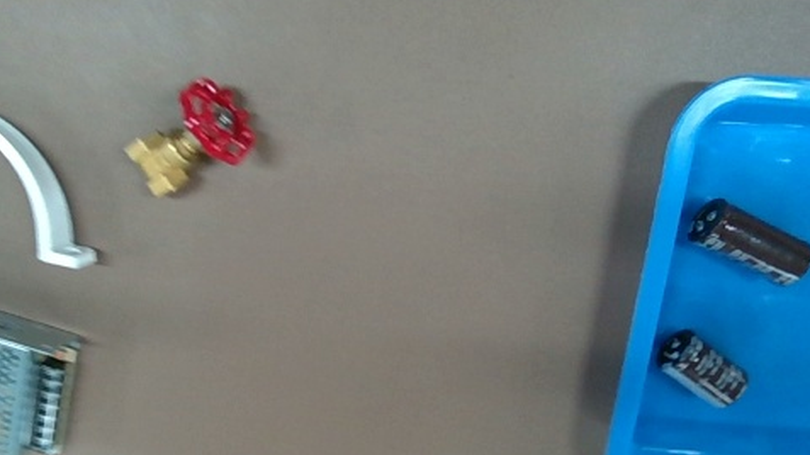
Prompt: Edge to edge, how wide is the dark cylindrical electrolytic capacitor @ (724, 230) (cm)? Number only.
Response: 2.6

Prompt: how big is the dark cylindrical electrolytic capacitor @ (724, 230) lengthwise
Answer in cm. Number only.
Response: 6.9

Prompt: Estimate the camera's range to the dark cylindrical electrolytic capacitor @ (724, 230). Answer in cm. Number only.
Response: 37.3

